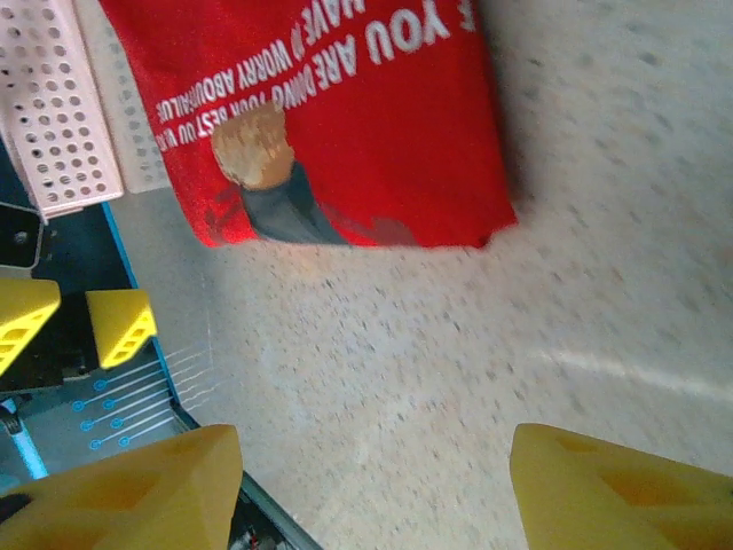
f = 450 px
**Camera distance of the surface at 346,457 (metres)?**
0.283m

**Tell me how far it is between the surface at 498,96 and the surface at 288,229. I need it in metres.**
0.094m

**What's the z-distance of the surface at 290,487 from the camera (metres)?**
0.396m

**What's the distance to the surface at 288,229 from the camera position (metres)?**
0.180m

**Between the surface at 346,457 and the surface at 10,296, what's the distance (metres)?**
0.208m

